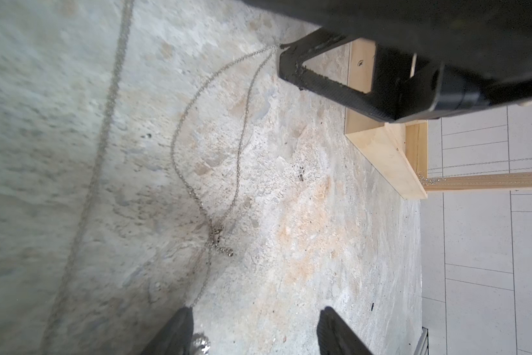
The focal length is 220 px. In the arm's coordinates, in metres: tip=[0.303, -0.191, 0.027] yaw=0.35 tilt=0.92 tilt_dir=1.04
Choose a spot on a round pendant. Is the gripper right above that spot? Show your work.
Round pendant: at (199, 349)
Where the gripper would land: (222, 298)
Error right in the image ≈ -0.013 m
Error up in the image ≈ -0.019 m
Image right, in the arm's axes = (cos(yaw), sin(yaw)) = (cos(0.35), sin(0.35)) = (0.939, 0.343)
Image up, in the arm's axes = (-sin(yaw), cos(yaw)) = (-0.343, 0.939)
Move = error right × image right + error up × image up = -0.013 × (0.939, 0.343) + (-0.019) × (-0.343, 0.939) = (-0.006, -0.022) m
Target = tip + move = (0.303, -0.191) + (-0.006, -0.022) = (0.297, -0.213) m
Length of the move = √((-0.006)² + (-0.022)²) = 0.023 m
Lined up (within 0.02 m)? 0.023 ≥ 0.02, so no
